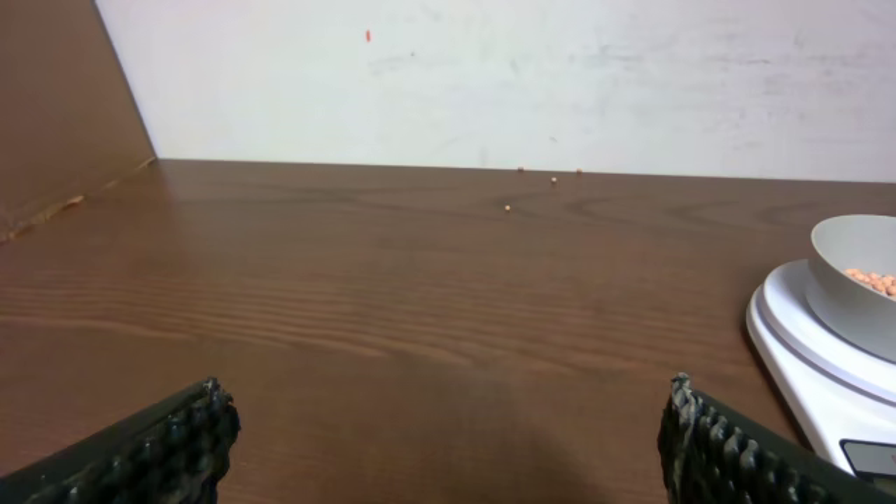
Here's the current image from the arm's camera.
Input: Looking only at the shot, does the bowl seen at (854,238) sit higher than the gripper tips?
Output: yes
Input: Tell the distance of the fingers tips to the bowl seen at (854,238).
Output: approx. 363 millimeters
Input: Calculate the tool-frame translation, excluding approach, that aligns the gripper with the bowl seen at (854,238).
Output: 284 millimeters right, then 58 millimeters down
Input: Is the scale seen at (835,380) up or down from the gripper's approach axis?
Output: down
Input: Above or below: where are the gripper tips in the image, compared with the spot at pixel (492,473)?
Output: above
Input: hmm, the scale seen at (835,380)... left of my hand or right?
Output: right
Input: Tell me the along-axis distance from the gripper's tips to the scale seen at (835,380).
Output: approx. 136 millimeters
